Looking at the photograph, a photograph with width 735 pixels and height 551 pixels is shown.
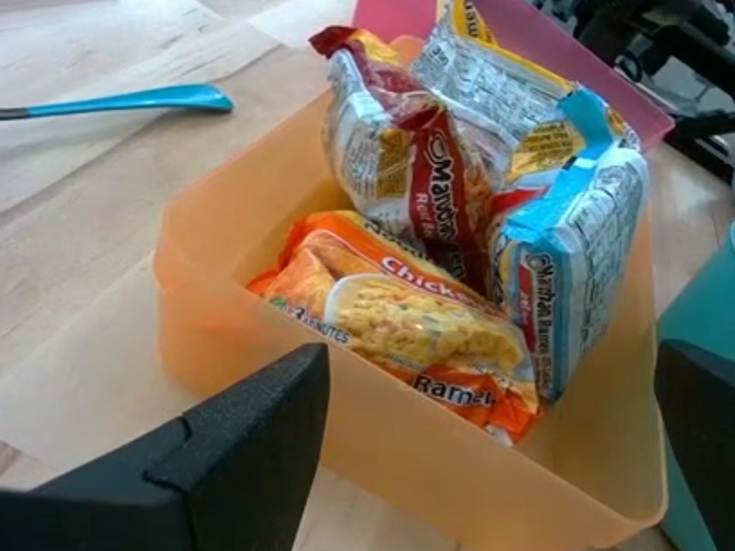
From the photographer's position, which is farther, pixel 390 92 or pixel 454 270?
pixel 454 270

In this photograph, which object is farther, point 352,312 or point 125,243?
point 125,243

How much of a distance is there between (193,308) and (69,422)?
0.193ft

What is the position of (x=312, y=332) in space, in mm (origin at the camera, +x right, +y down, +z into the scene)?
(-15, 17, 176)

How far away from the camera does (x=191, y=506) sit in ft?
0.210

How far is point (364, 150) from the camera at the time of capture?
0.814 feet

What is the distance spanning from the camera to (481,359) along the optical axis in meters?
0.224

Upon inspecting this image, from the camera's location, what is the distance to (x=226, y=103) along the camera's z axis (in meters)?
0.340

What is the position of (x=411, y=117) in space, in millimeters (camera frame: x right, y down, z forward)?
(18, -64, 234)

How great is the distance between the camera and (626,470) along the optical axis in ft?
0.677

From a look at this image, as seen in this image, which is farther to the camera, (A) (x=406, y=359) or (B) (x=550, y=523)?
(A) (x=406, y=359)

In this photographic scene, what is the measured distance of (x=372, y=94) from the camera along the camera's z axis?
0.253 meters

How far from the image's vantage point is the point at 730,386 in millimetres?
78

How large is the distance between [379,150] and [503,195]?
6.5 centimetres

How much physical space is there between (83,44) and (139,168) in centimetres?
10.1

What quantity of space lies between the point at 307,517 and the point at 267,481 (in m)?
0.141

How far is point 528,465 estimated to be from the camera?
175 mm

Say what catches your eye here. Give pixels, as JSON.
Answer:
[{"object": "orange tub", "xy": [220, 276]}]
